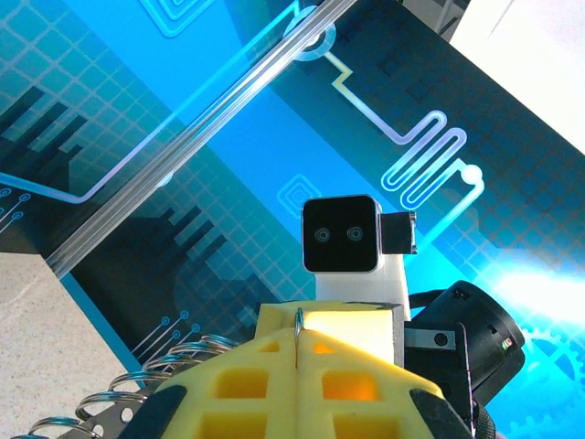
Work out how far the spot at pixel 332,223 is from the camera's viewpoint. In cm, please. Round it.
20 cm
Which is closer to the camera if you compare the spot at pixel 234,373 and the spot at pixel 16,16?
the spot at pixel 234,373
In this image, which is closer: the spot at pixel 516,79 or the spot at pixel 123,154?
the spot at pixel 123,154
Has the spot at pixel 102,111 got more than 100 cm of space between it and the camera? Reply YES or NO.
NO
